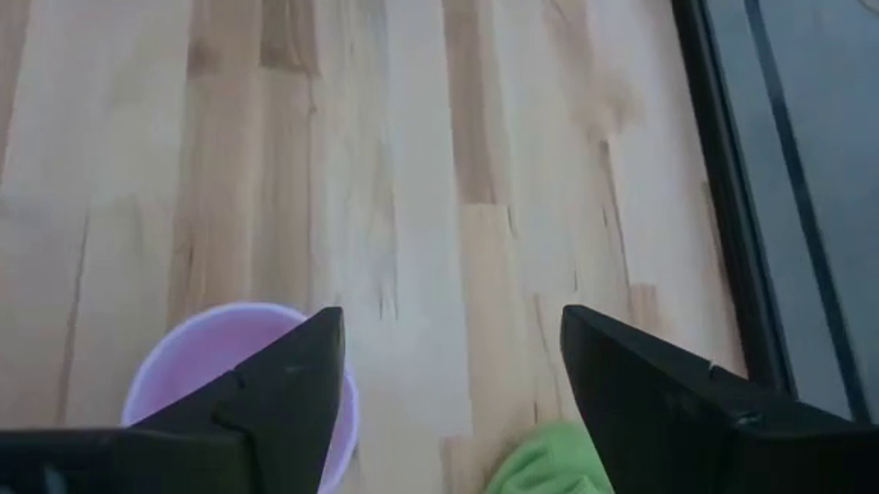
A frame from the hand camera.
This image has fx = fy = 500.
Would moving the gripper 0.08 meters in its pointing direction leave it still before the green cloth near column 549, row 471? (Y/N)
Y
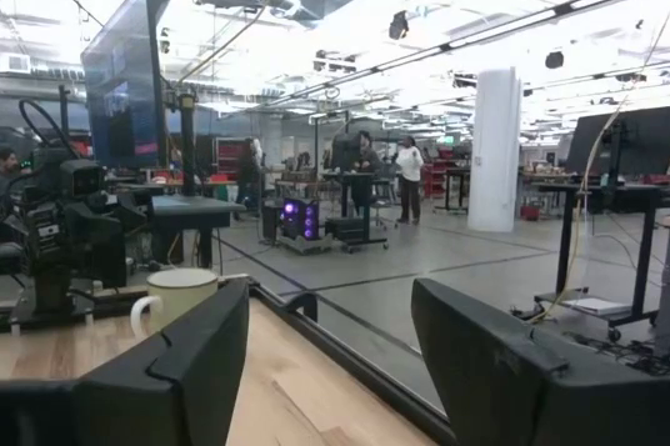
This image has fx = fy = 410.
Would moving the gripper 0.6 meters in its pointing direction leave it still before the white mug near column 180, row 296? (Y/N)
N
